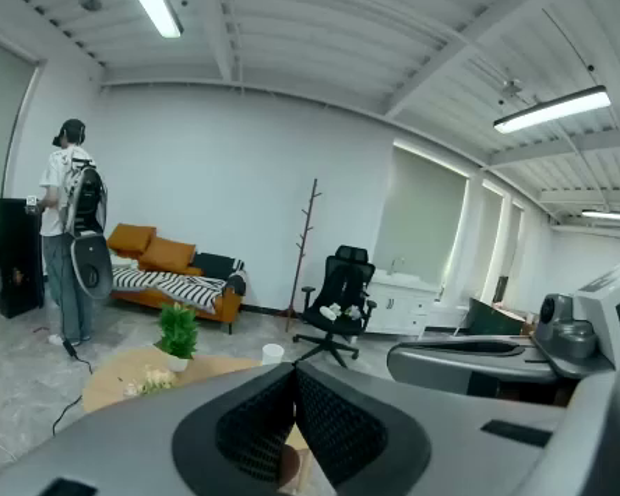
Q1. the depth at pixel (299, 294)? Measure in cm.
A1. Looking through the camera, pixel (299, 294) is about 245.4cm away.

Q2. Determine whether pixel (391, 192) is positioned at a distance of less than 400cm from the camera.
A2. Yep

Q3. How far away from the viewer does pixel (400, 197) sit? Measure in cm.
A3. Measured from the camera, pixel (400, 197) is 259.1cm away.

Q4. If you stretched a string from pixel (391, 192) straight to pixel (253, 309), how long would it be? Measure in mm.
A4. The vector from pixel (391, 192) to pixel (253, 309) has a length of 2244mm.

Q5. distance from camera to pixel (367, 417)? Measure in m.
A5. The depth of pixel (367, 417) is 0.061m.

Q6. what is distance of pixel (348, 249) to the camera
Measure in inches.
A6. Measured from the camera, pixel (348, 249) is 86.8in away.

